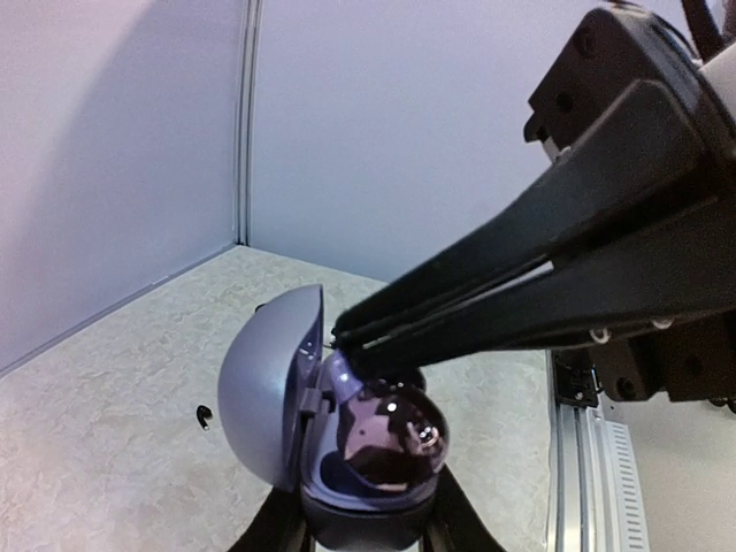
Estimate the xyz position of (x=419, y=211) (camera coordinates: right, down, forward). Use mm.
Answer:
(111, -121, 790)

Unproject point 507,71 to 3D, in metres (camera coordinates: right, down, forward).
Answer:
(0.265, -0.368, 0.631)

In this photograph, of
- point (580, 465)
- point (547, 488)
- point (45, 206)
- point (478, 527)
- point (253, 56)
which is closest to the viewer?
point (478, 527)

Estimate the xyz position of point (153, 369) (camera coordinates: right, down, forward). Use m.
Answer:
(-0.291, 0.136, 0.475)

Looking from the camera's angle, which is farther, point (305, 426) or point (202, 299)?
point (202, 299)

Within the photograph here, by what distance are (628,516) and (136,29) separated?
987mm

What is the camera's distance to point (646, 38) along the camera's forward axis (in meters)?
0.060

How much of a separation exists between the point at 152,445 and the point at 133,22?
2.124ft

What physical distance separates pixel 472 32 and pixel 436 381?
62.0 cm

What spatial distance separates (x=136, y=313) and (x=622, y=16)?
70.4cm

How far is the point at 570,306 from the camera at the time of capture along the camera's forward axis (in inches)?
2.16

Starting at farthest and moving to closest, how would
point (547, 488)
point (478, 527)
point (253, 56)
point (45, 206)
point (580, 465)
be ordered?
point (253, 56)
point (45, 206)
point (580, 465)
point (547, 488)
point (478, 527)

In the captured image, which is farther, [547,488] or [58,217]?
[58,217]

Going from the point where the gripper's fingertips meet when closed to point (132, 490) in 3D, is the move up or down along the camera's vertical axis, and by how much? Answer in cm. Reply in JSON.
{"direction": "down", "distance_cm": 16.7}

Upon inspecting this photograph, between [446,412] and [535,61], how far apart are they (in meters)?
0.617

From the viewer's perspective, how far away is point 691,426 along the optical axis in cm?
43.2

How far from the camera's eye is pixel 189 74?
658mm

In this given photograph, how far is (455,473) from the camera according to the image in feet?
1.249

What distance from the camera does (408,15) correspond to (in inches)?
25.85

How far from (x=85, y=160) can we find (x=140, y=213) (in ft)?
0.538

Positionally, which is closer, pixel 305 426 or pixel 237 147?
pixel 305 426

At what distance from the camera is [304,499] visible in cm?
6.2

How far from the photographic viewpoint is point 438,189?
0.759m

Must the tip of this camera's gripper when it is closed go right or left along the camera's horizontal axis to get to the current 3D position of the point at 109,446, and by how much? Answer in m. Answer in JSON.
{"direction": "left", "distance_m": 0.285}

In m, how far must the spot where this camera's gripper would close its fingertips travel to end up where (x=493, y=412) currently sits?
0.439

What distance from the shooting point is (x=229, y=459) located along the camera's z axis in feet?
1.205

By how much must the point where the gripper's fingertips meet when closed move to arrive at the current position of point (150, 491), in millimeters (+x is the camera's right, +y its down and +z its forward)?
(-214, 168, 215)
